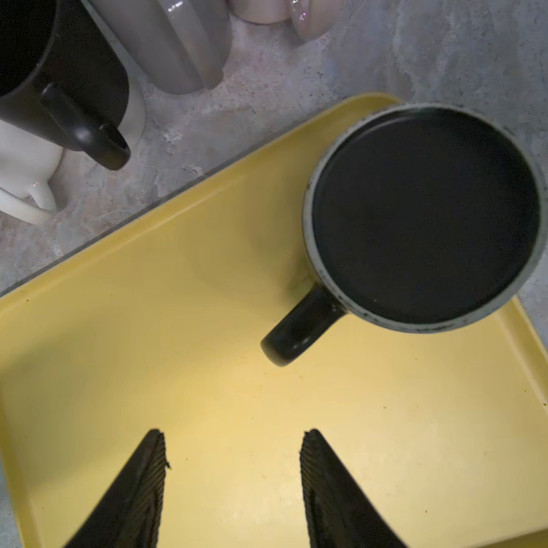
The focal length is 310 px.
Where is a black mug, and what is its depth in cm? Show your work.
Location: (427, 208)
Endpoints: (371, 116), (418, 332)
Apparent size = √((418 − 371)² + (332 − 116)²) = 221 px
Physical size ≈ 7.6 cm
Depth = focal length × physical size / apparent size = 310 × 7.6 / 221 = 10.7 cm
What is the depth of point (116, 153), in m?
0.181
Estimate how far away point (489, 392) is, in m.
0.181
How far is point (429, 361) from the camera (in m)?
0.190
